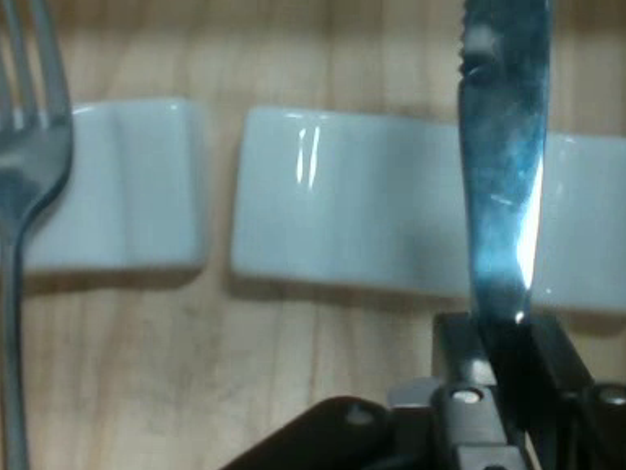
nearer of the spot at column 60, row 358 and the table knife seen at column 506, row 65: table knife seen at column 506, row 65
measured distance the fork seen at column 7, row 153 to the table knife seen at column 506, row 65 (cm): 15
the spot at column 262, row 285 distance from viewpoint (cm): 27
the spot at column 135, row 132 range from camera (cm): 26
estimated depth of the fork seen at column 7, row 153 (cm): 26
